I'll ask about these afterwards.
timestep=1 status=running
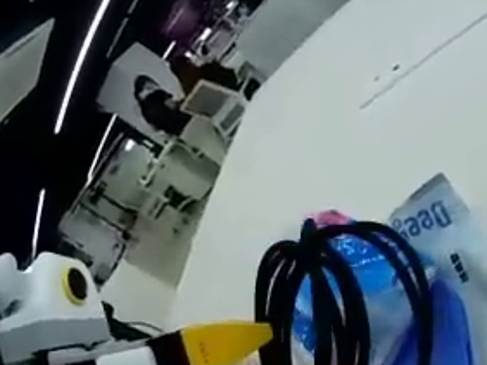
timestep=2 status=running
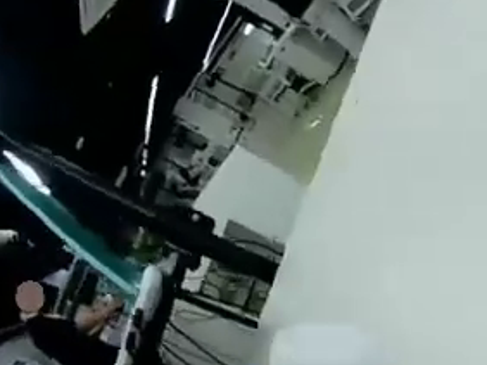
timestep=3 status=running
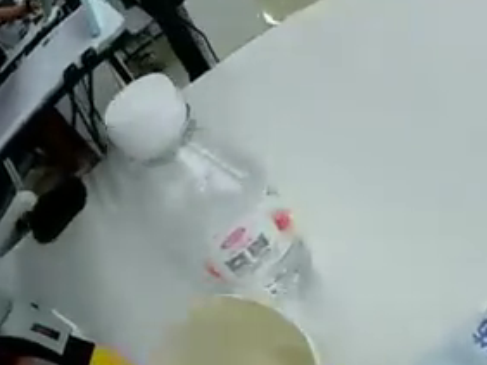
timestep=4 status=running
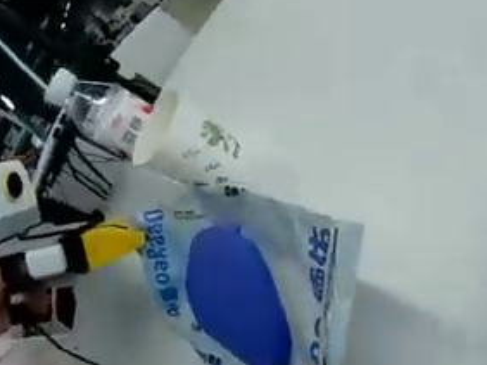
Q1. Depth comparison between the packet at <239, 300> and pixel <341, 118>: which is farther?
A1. pixel <341, 118>

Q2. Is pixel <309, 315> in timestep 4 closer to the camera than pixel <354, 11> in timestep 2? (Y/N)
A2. Y

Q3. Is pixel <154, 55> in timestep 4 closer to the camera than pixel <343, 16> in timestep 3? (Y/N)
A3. N

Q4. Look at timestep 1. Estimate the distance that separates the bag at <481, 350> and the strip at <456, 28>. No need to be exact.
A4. approximately 1 foot

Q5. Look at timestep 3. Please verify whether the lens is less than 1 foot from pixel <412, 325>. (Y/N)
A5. Y

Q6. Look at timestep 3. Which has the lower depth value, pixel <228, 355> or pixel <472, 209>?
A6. pixel <228, 355>

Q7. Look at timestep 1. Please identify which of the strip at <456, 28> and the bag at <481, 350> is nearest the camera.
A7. the bag

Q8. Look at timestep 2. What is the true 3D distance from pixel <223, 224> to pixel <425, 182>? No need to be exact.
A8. approximately 5 feet

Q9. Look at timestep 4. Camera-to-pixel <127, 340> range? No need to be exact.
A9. approximately 1 foot

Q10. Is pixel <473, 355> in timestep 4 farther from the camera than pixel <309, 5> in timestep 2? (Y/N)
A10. N

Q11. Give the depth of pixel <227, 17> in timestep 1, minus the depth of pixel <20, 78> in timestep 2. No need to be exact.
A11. 2 feet

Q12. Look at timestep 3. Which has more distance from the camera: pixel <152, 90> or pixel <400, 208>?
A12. pixel <400, 208>

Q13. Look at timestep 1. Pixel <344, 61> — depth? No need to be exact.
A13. approximately 2 feet

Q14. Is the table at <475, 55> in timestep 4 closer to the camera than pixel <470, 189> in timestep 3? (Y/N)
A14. Y

